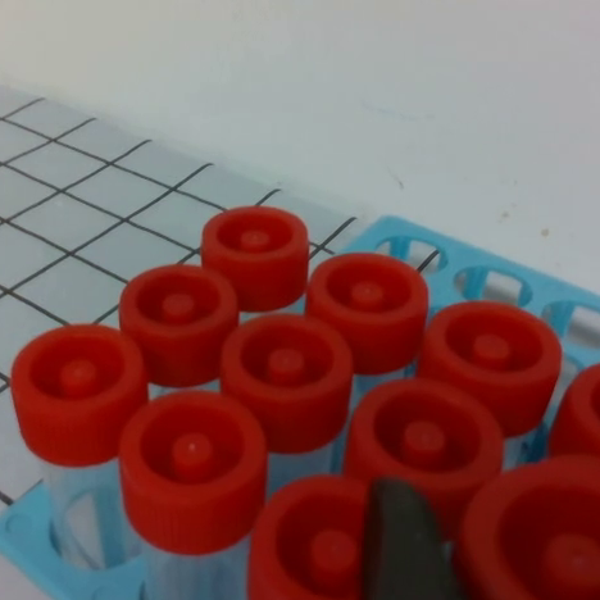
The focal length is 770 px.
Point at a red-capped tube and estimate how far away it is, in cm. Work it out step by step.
Location: (371, 295)
Endpoints: (307, 313), (426, 313)
Apparent size = 426 − 307 = 119 px
True size ≈ 2.5 cm
Depth = focal length × true size / apparent size = 770 × 2.5 / 119 = 16.2 cm
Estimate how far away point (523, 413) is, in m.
0.152
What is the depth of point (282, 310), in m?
0.189
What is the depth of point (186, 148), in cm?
44.2
